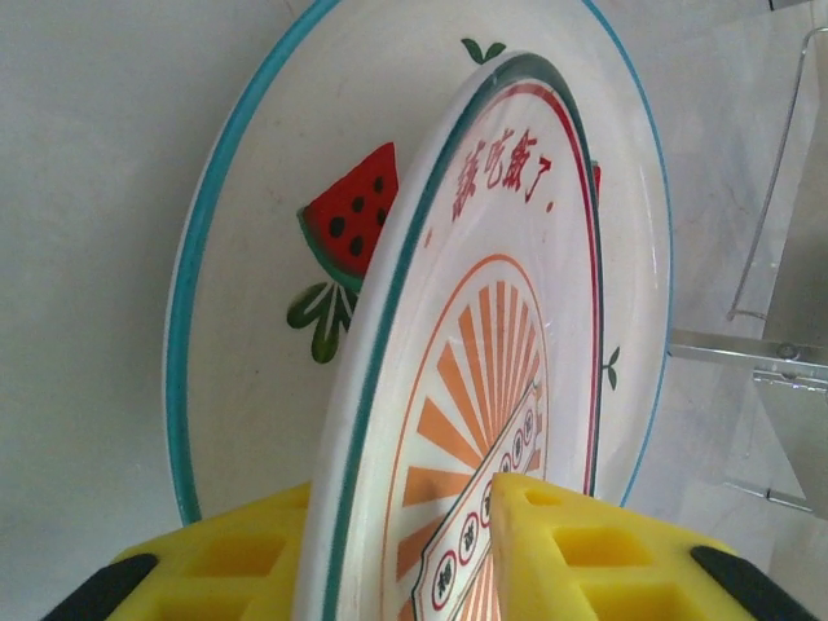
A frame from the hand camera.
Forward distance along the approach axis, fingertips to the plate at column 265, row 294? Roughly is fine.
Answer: 3 centimeters.
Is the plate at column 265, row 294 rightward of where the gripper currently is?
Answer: No.
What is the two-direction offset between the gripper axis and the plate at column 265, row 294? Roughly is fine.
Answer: 3 centimeters to the left, 3 centimeters up.
